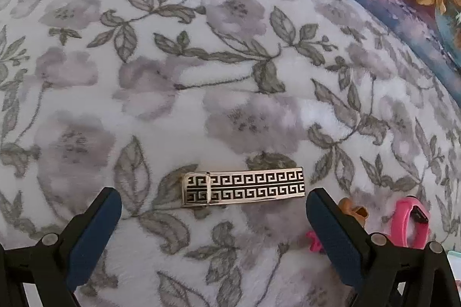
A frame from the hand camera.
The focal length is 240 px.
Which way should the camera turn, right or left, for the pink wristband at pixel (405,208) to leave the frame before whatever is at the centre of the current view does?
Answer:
Left
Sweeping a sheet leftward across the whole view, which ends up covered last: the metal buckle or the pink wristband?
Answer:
The metal buckle
